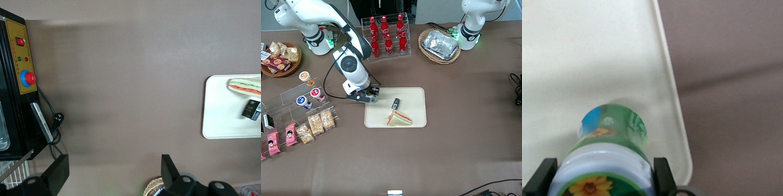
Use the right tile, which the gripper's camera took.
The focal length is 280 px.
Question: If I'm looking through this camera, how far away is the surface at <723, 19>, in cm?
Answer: About 24.5 cm

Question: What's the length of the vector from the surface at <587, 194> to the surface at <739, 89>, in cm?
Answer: About 17.9 cm

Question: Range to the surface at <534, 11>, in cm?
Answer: About 23.6 cm

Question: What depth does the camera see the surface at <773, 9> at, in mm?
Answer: About 244 mm

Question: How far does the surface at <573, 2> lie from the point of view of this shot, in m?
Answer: About 0.235 m

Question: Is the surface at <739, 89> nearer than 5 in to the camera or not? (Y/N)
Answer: N

